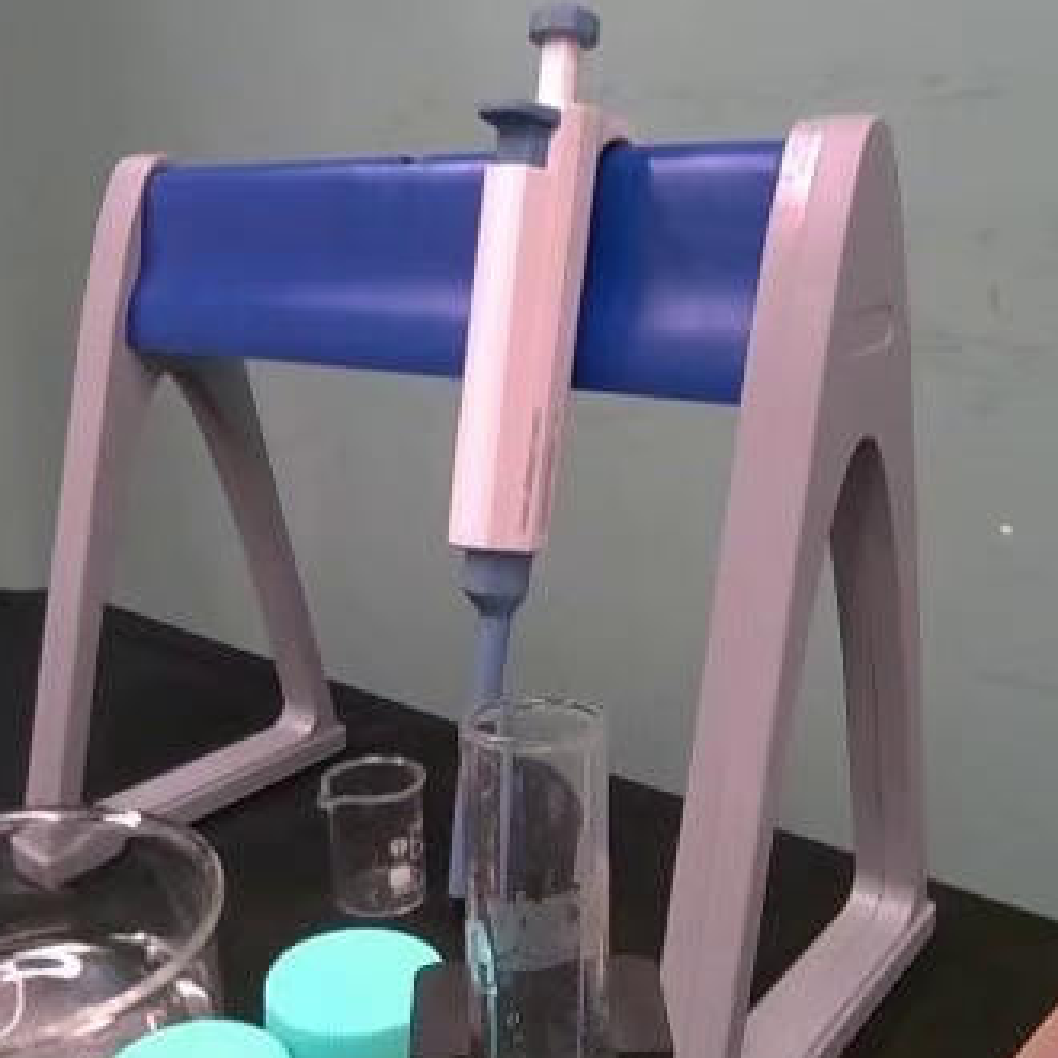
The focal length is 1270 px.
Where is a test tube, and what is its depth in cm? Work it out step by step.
Location: (533, 892)
Edges: (470, 980), (607, 976)
Size in the image = sqrt((607 - 470)^2 + (980 - 976)^2) = 137 px
Real size ≈ 1.7 cm
Distance = focal length * real size / size in the image = 1270 * 1.7 / 137 = 15.8 cm
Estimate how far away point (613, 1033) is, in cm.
15.3
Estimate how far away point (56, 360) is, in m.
1.318
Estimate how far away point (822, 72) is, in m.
0.708
